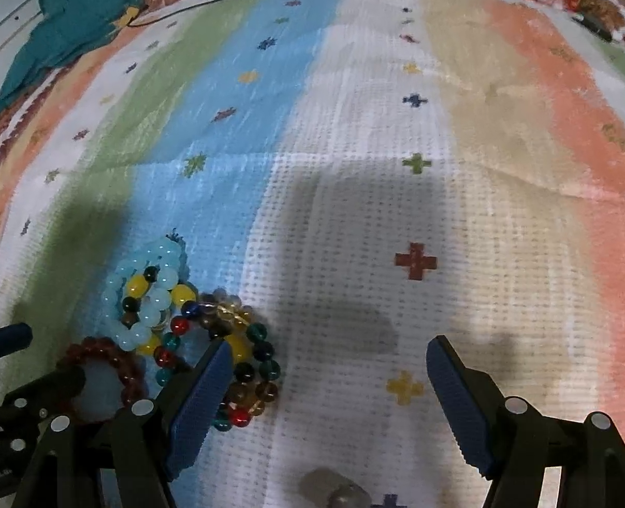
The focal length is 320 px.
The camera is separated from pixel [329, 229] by 161 millimeters.
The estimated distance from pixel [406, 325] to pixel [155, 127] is 247 millimeters.
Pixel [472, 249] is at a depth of 143 millimeters.
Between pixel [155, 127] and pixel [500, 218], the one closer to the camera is pixel [500, 218].
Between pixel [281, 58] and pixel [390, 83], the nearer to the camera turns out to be pixel [390, 83].
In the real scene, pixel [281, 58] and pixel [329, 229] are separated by 194 millimeters, point to point.
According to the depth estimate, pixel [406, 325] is 134 millimeters from the camera.
